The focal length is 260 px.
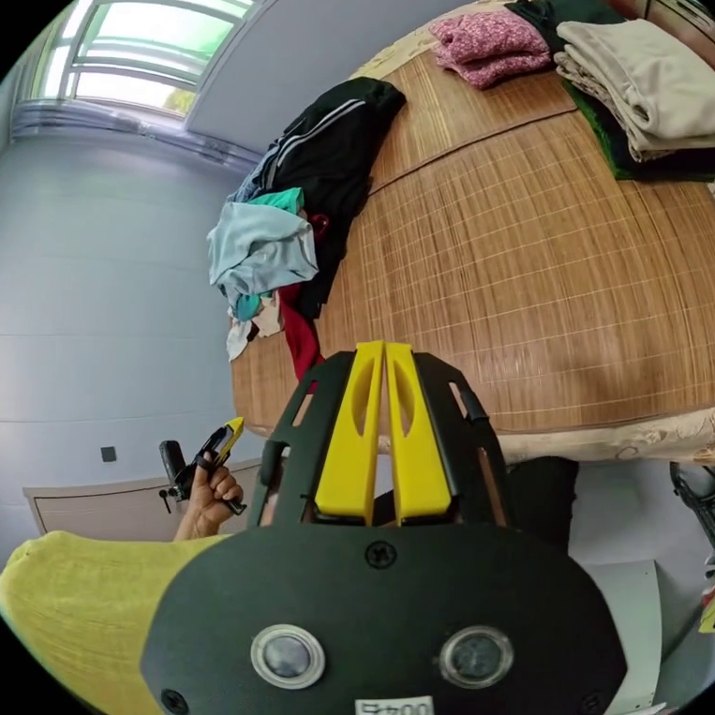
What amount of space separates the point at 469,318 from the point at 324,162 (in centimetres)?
77.5

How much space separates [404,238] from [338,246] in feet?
0.933

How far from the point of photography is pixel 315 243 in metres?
0.909

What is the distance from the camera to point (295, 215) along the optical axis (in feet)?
2.789

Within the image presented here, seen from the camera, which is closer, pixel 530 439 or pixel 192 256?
pixel 530 439

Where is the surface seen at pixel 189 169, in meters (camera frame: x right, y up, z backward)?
(-1.810, 1.926, -2.026)

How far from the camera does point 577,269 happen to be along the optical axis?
421mm

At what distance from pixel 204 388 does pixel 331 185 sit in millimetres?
1994

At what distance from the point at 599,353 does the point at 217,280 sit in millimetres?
1371

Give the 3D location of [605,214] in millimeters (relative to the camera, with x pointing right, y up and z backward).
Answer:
(539, 325, -357)

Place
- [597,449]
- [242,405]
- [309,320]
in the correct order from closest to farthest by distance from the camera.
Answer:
1. [597,449]
2. [309,320]
3. [242,405]

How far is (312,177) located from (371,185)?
0.728 feet

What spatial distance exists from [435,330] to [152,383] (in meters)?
2.266

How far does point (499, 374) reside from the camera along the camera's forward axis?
534 millimetres

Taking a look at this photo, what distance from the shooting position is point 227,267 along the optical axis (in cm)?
103.2

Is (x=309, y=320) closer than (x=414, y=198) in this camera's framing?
No

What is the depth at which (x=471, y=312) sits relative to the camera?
23.83 inches

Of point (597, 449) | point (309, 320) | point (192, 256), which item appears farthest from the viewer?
point (192, 256)

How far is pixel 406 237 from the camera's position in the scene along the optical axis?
0.755m

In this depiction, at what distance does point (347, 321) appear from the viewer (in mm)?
934

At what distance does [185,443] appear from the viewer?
1.954 m

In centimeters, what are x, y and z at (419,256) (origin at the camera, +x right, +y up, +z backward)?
(17.7, 29.8, -72.1)

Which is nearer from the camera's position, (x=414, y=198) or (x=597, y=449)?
(x=597, y=449)
